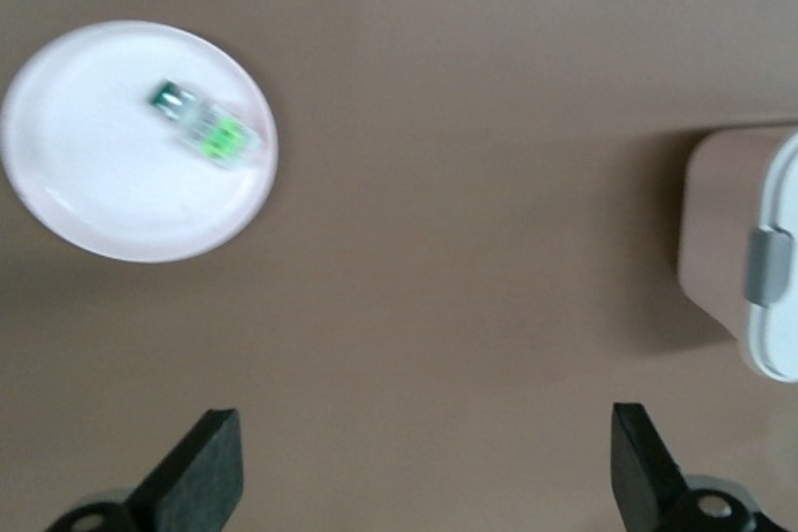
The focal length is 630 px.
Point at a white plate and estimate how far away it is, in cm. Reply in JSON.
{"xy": [100, 167], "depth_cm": 47.3}
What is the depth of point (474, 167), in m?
0.577
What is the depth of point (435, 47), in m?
0.541
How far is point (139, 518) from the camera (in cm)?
11.1
